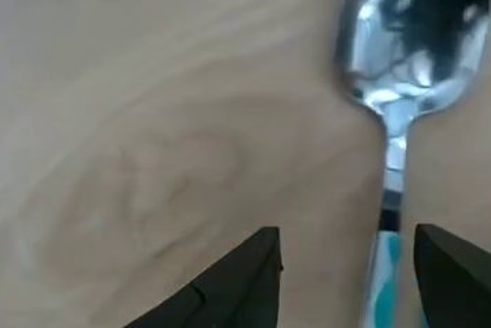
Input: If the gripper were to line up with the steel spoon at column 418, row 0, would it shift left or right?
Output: Right.
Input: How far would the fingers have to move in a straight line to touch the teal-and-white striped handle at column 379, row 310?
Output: 2.3 cm.
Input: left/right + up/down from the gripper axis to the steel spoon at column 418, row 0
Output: Right 1.7 cm, then up 5.4 cm.
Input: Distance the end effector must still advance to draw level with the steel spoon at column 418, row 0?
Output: 1.6 cm.
